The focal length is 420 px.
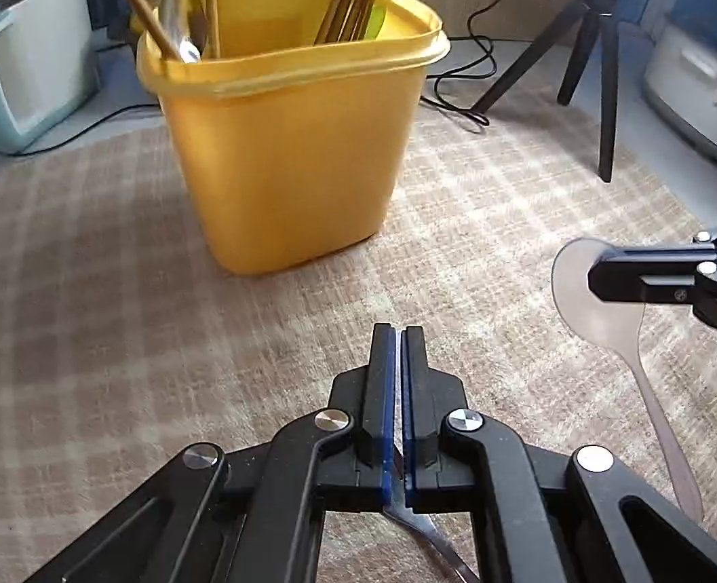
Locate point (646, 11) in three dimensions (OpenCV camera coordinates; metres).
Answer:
(0.750, -0.710, 0.711)

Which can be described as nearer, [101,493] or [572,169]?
[101,493]

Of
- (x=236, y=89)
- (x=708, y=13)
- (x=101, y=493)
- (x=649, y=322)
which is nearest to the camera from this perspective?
(x=236, y=89)

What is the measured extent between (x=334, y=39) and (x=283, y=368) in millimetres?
187

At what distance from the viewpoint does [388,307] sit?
24.4 centimetres

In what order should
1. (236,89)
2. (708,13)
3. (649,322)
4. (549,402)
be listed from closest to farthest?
(236,89) < (549,402) < (649,322) < (708,13)

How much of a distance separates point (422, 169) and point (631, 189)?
0.706 ft

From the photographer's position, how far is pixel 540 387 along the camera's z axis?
0.722 feet

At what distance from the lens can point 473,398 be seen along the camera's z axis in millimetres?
215

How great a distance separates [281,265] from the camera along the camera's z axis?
248 mm

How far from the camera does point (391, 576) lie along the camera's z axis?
161 millimetres

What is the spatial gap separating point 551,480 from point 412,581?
0.136 m

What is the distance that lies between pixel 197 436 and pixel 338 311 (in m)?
0.105

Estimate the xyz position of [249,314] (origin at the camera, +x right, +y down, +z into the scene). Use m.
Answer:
(-0.062, 0.014, 0.233)

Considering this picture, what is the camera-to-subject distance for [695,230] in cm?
30.9

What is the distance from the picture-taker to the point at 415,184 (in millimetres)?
307

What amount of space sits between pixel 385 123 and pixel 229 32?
0.115 meters

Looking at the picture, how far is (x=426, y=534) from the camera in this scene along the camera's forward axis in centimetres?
17.3

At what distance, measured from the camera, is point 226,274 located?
0.807 feet

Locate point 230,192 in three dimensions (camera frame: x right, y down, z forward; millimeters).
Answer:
(-60, -44, 183)

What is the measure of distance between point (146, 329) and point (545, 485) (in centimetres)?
21.8

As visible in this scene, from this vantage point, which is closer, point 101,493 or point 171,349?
point 101,493
